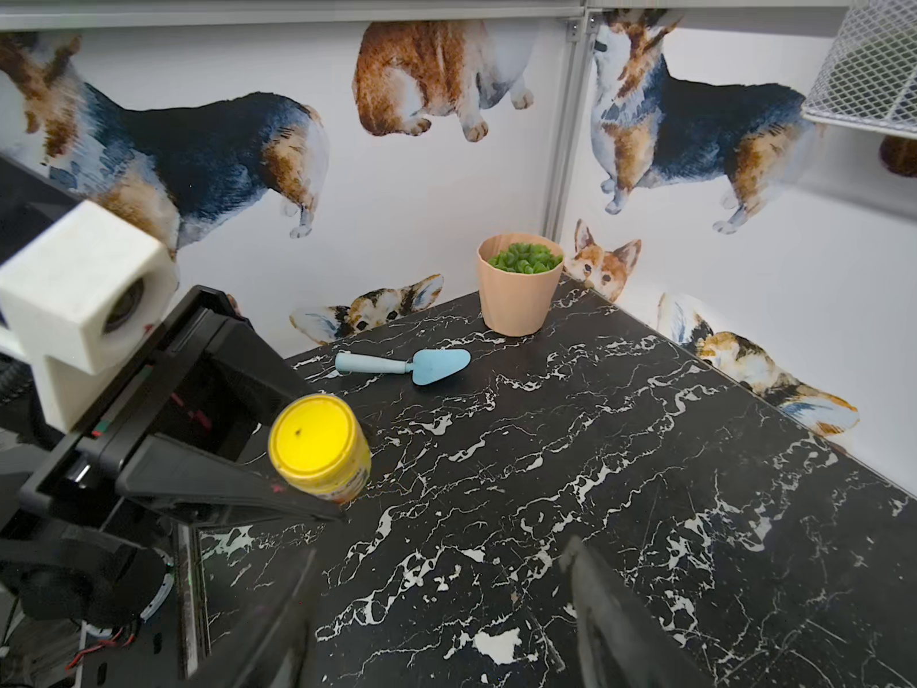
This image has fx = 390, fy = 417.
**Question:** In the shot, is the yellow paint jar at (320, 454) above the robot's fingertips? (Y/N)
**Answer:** Y.

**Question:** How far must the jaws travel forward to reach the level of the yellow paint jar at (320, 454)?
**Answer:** 3.9 centimeters more.

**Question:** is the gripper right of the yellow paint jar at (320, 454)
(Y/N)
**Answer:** Y

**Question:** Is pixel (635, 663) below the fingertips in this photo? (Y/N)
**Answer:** Y.

